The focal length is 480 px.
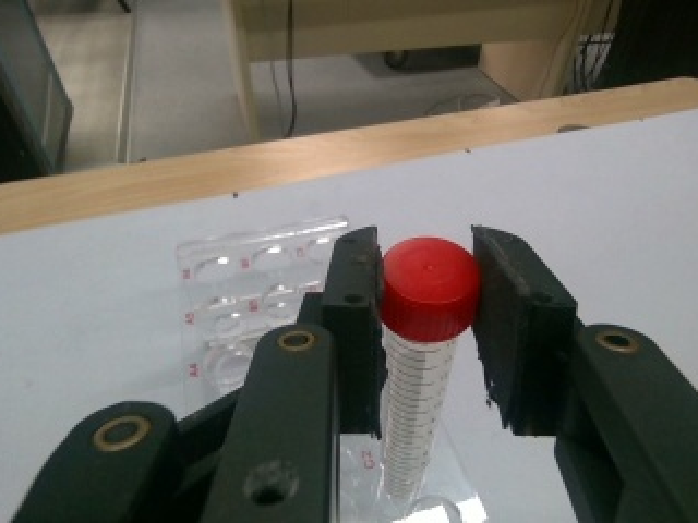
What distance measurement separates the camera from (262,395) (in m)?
0.061

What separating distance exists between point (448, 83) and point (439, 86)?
0.158 feet

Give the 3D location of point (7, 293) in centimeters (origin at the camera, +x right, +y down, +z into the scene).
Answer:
(-20.2, 1.9, 29.2)

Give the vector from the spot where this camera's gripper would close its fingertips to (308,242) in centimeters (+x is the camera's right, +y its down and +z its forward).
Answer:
(-3.4, -1.6, 10.4)

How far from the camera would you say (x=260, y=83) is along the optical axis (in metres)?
2.006

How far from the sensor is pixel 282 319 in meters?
0.186

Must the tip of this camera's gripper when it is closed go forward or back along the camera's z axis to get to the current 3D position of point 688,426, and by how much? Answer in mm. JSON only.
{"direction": "back", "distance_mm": 60}

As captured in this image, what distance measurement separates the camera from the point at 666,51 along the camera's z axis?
118.0 centimetres

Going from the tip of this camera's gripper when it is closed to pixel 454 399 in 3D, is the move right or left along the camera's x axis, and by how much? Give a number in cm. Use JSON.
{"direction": "right", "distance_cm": 3.7}

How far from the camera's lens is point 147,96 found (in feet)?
6.620

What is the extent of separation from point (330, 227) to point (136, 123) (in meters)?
1.894

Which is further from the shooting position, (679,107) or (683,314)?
(679,107)

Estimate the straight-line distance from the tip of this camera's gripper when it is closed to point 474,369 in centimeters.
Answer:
15.3

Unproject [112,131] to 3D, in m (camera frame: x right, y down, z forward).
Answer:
(-0.872, -0.479, 1.796)

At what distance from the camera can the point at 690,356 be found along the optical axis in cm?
25.2

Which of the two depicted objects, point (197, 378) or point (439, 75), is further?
point (439, 75)

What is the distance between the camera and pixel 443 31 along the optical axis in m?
1.505

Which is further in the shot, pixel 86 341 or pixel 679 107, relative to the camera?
pixel 679 107

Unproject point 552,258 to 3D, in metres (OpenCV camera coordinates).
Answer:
(0.137, -0.002, 0.310)

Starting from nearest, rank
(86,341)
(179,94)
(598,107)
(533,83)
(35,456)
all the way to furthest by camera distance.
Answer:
(35,456) → (86,341) → (598,107) → (533,83) → (179,94)

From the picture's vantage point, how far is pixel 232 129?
1.813 metres

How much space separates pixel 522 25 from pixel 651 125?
1316 millimetres

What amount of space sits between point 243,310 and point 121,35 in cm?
289.9

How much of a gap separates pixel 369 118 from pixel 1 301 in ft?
5.571

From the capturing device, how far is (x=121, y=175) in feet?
1.367

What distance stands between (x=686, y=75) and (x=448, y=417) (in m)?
1.322

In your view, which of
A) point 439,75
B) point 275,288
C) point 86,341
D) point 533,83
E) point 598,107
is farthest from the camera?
point 439,75
